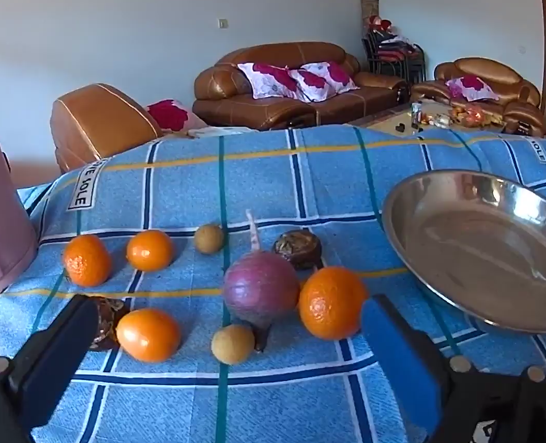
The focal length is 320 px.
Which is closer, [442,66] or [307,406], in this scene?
[307,406]

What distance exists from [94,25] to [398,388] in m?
2.54

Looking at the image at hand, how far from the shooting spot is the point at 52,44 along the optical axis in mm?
1536

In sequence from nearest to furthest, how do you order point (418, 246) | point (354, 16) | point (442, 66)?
point (418, 246)
point (442, 66)
point (354, 16)

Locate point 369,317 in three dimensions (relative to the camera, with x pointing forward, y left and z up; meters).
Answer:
(0.101, -0.034, -0.033)

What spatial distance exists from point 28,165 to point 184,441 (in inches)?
94.07

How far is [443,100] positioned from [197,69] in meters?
2.45

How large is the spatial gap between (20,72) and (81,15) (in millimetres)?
602

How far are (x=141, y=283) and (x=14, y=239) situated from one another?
0.16 metres

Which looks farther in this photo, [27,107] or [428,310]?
[27,107]

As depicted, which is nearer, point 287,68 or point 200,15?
point 200,15

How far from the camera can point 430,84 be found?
9.670 ft

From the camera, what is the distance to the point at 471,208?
1.024 ft

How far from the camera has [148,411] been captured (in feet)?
0.49

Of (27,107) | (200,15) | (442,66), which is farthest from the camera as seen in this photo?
(442,66)

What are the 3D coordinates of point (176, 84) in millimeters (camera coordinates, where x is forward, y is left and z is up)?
(2344, 775, 1129)

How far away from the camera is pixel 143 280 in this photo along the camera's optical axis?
249 millimetres

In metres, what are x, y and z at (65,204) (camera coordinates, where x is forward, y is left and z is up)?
(0.301, 0.232, 0.017)

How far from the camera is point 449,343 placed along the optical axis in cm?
18.3

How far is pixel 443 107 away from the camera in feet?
6.56

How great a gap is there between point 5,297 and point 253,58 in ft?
8.95

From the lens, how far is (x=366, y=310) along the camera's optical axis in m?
0.10

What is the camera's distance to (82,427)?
133mm
